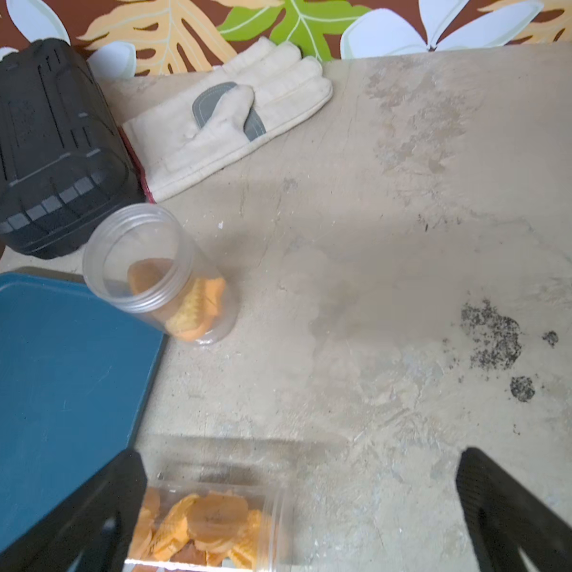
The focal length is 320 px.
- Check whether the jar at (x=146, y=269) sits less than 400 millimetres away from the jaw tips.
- Yes
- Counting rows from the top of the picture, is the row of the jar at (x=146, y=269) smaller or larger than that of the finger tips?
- Smaller
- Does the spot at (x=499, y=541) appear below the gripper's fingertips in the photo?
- Yes
